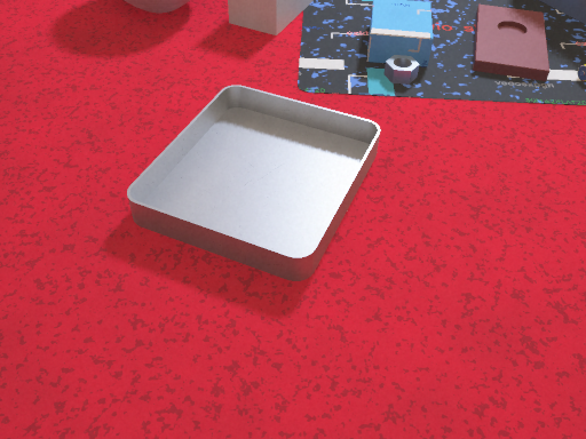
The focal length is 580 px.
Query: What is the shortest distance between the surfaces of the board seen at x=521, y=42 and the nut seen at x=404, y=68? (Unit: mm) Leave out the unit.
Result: 55
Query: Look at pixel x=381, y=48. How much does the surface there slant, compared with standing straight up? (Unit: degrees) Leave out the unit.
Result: 0
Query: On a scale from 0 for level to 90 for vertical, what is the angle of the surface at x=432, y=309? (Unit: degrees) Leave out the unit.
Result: 0
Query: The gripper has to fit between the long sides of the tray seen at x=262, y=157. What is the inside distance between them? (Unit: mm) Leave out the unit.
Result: 128
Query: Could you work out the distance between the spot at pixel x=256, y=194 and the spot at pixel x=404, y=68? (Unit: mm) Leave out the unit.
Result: 195
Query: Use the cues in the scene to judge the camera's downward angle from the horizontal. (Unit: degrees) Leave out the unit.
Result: 46
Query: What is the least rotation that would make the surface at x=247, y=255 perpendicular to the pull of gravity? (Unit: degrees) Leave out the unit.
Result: 90
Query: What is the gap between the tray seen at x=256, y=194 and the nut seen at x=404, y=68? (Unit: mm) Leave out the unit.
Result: 90
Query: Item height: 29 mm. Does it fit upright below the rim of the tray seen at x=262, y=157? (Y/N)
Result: N
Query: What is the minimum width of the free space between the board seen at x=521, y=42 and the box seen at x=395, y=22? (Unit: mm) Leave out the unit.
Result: 41
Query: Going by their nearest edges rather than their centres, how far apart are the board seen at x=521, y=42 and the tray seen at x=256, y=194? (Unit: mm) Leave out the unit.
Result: 152
